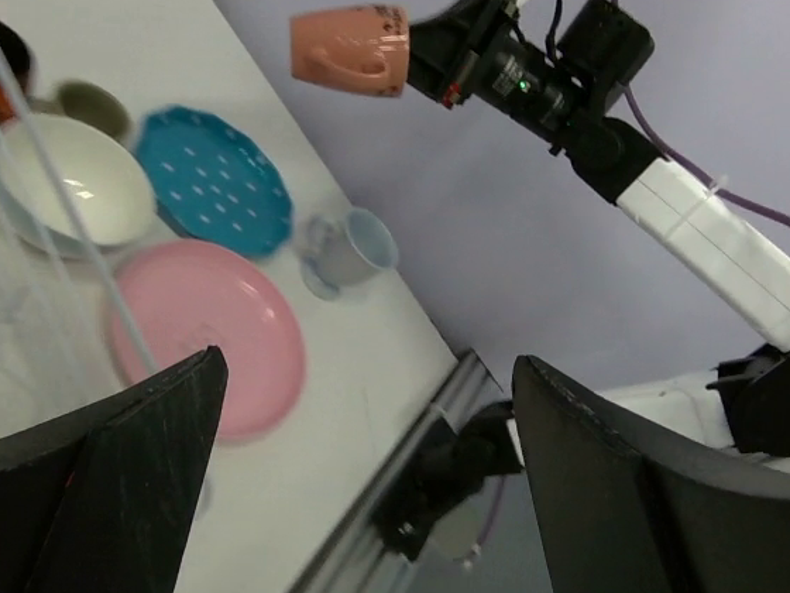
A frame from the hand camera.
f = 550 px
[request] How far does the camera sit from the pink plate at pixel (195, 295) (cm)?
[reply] The camera is 53.1 cm from the pink plate at pixel (195, 295).
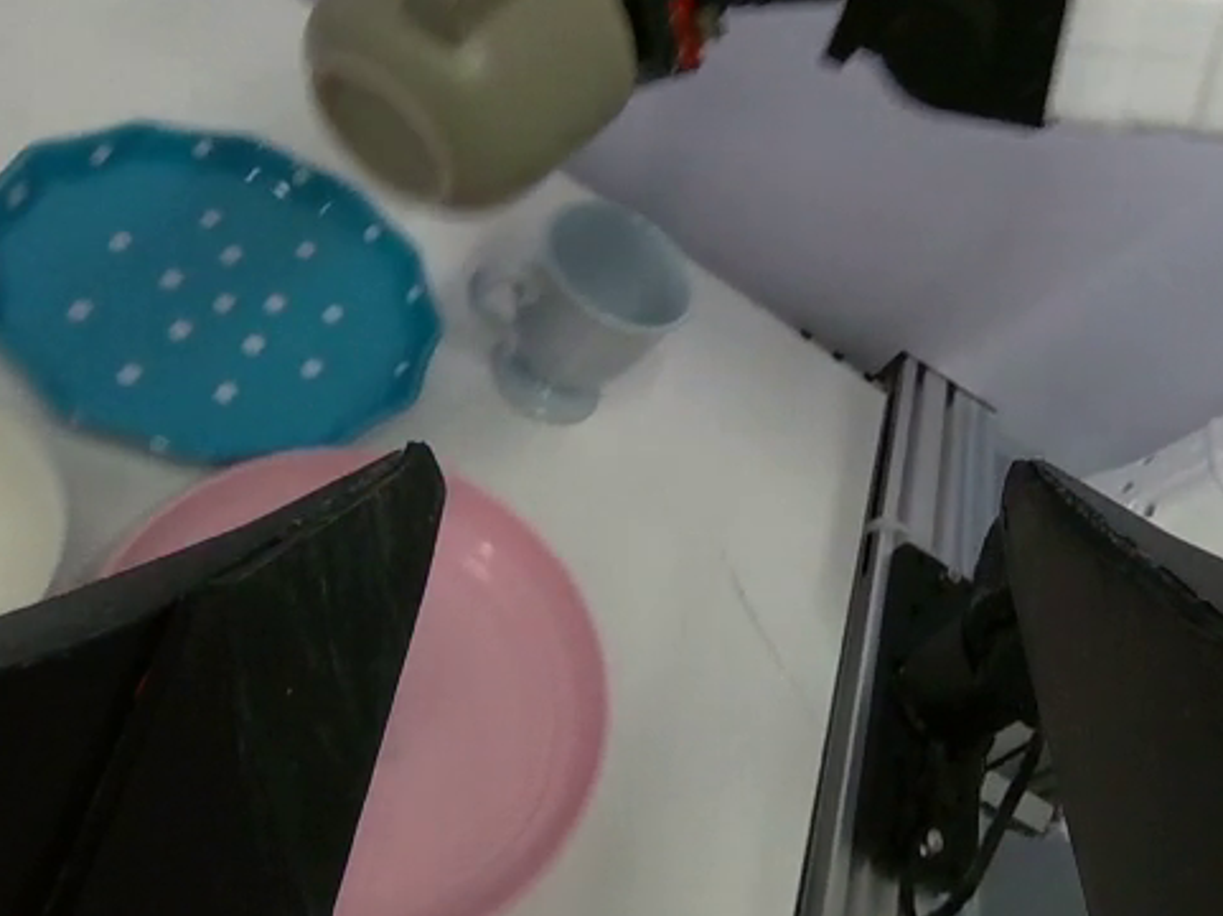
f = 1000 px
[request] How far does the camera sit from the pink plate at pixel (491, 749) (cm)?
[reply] The camera is 40.4 cm from the pink plate at pixel (491, 749).
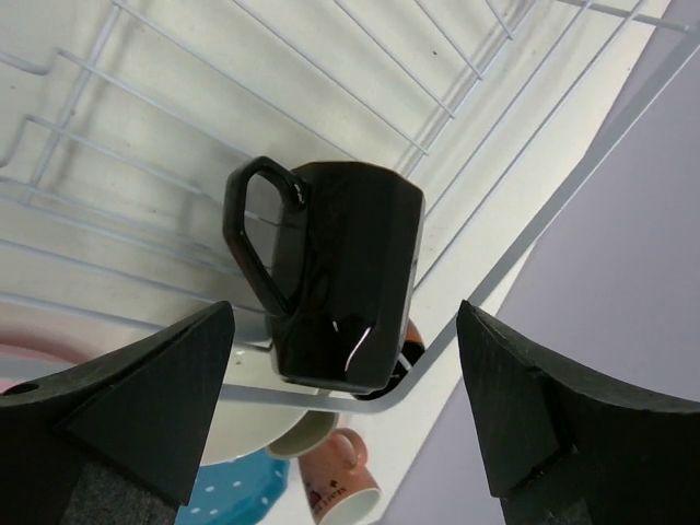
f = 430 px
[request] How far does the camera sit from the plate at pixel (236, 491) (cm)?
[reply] The camera is 43.8 cm from the plate at pixel (236, 491).
